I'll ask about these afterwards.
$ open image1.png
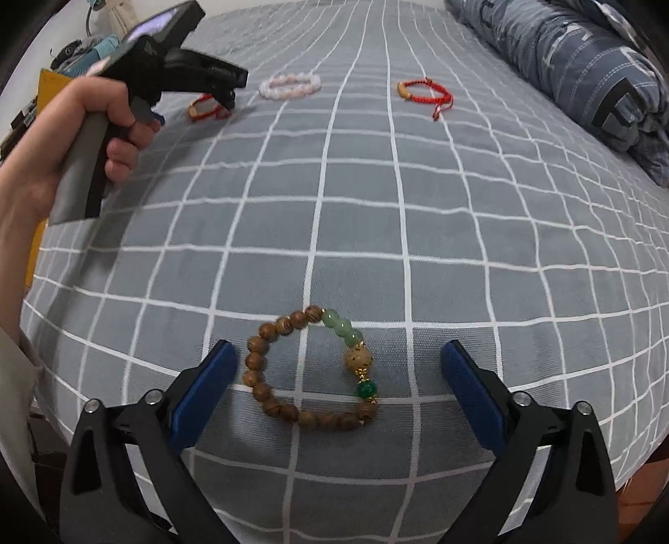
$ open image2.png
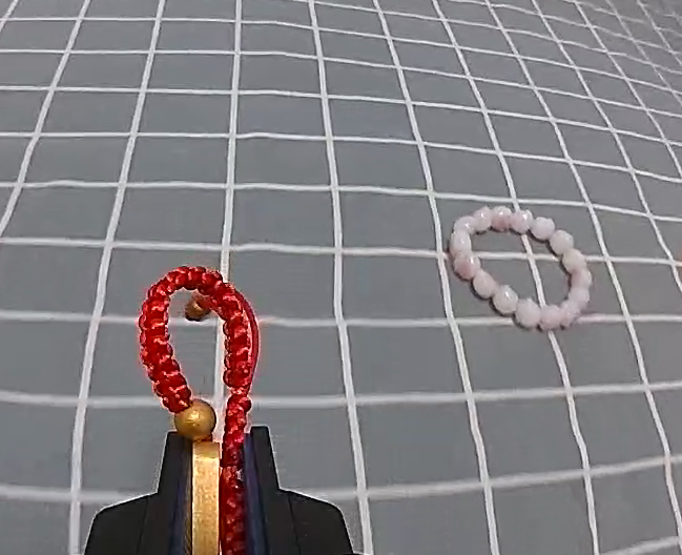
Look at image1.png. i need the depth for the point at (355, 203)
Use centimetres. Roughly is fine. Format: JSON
{"value_cm": 15}
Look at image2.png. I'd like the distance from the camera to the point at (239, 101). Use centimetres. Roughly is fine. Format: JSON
{"value_cm": 34}
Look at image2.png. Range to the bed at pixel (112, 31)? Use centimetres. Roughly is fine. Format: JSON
{"value_cm": 36}
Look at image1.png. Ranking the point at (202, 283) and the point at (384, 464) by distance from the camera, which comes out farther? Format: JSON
{"value": "point at (202, 283)"}
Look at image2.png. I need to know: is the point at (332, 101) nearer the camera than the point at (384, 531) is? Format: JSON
{"value": false}
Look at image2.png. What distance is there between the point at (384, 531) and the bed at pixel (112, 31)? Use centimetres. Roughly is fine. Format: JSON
{"value_cm": 32}
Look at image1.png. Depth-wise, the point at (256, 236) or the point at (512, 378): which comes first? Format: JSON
{"value": "point at (512, 378)"}
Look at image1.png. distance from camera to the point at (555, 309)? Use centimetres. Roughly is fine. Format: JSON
{"value_cm": 12}
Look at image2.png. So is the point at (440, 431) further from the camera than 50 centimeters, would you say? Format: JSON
{"value": false}
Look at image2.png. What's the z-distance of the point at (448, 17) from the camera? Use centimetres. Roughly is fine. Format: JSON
{"value_cm": 46}
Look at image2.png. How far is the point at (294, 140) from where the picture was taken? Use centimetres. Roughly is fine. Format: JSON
{"value_cm": 33}
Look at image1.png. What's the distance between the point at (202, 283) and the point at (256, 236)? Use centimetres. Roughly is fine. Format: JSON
{"value_cm": 4}
